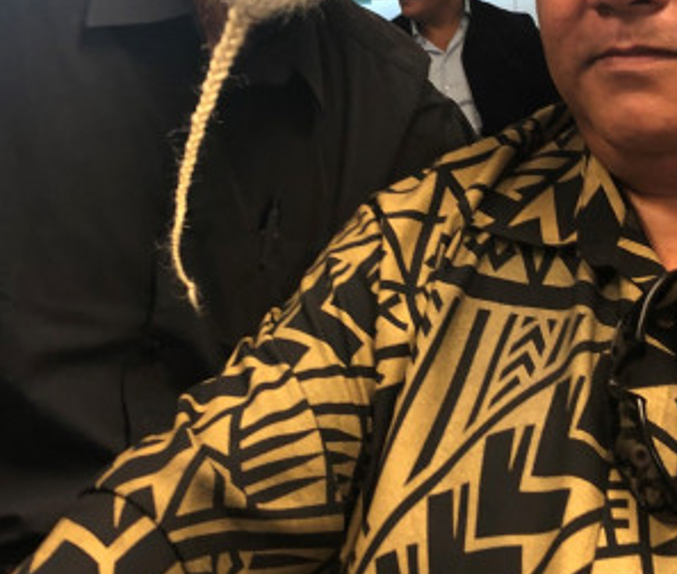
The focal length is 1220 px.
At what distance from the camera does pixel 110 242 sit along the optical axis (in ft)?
4.83

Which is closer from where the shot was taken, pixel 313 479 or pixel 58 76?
pixel 313 479

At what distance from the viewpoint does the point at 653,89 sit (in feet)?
3.76

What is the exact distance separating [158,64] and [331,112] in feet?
0.77

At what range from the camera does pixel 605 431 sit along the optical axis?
112 centimetres

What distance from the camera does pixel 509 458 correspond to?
1134mm

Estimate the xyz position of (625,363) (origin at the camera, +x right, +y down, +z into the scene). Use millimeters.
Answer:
(265, 70, 1124)

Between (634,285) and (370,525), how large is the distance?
340mm

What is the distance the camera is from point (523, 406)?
1.15 meters

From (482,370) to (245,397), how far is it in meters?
0.23

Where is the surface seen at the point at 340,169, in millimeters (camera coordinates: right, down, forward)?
(3, -151, 1572)

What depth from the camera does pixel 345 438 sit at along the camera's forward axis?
1206 mm

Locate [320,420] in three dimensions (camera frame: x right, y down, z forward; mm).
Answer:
(-17, 128, 1197)

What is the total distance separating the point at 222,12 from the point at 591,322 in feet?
2.21

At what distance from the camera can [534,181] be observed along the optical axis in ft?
4.27

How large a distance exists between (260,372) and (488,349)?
23 cm

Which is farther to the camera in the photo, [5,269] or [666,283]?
[5,269]

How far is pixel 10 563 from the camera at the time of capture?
1452mm

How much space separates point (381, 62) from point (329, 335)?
1.83 ft

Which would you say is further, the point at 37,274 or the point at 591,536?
the point at 37,274

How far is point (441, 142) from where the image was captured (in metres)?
1.63
